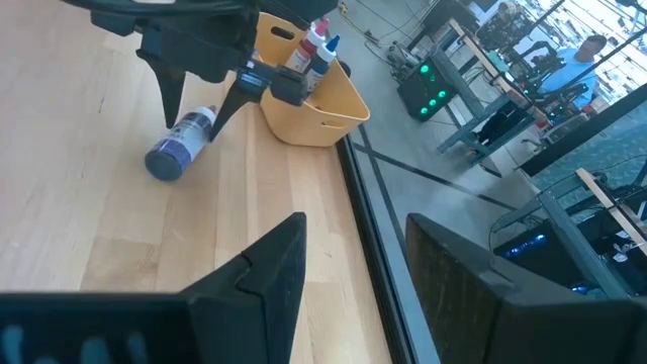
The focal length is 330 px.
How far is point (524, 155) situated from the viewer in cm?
380.2

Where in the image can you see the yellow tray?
(318, 101)

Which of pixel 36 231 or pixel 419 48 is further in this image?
pixel 419 48

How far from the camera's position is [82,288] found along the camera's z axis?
0.722ft

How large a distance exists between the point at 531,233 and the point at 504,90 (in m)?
1.266

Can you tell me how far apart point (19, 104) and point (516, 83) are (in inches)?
135.15

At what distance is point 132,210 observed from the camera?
0.892ft

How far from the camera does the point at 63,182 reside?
0.829 ft

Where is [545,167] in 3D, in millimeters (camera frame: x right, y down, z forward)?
(2438, -140, 3569)

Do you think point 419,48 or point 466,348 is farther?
point 419,48

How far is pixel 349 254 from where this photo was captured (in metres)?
0.393

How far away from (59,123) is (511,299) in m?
0.347

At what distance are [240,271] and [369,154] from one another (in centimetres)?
225.7

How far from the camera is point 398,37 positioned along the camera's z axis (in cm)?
381.9

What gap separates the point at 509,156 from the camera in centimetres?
391.4

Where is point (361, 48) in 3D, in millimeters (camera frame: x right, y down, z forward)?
(420, -1449, 3593)

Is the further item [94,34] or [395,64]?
[395,64]

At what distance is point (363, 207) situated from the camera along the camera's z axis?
1.432 feet
